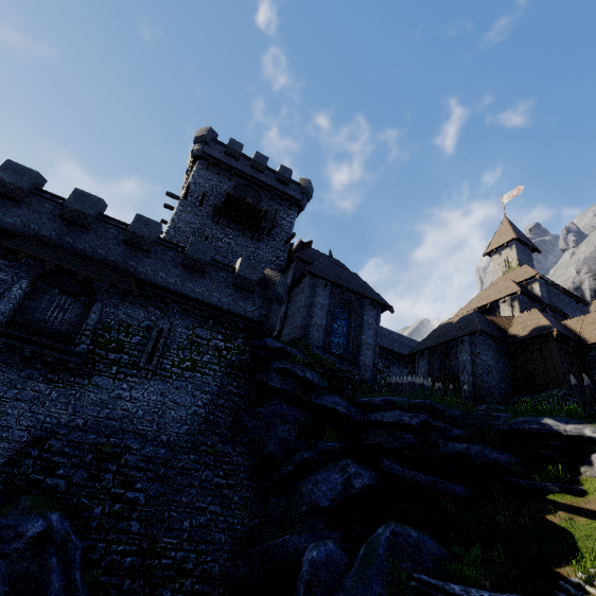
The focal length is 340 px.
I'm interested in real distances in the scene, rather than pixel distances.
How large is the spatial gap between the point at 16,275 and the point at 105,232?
168 inches

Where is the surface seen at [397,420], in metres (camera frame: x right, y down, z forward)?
(4.65, 5.75, 15.76)

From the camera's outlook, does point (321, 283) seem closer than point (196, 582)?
No

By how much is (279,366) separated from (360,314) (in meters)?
8.21

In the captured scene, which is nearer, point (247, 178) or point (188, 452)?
point (188, 452)

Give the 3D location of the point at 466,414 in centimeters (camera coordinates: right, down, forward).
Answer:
(824, 570, 1650)

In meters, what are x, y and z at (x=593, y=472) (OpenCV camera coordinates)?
(11.55, 6.83, 13.11)

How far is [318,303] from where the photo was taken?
72.1 ft

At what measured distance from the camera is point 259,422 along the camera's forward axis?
16.9 m

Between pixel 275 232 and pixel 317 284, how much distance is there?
9766 millimetres

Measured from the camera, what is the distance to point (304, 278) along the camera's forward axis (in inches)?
928

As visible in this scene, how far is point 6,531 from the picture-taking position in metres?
10.3

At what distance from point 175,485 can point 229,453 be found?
2.61 metres

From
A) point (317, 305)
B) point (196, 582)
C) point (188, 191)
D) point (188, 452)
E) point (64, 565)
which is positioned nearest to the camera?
point (64, 565)

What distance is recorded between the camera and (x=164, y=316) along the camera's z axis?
1764cm

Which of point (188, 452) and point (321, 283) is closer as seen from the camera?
point (188, 452)

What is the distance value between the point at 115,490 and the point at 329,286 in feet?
51.9

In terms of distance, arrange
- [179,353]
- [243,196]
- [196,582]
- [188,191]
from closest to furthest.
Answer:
1. [196,582]
2. [179,353]
3. [188,191]
4. [243,196]

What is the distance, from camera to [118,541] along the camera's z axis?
12.7m

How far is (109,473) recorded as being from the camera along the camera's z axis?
13695 mm

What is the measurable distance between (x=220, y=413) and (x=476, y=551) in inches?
460

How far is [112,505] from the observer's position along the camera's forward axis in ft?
43.3

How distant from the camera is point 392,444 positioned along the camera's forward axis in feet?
51.4
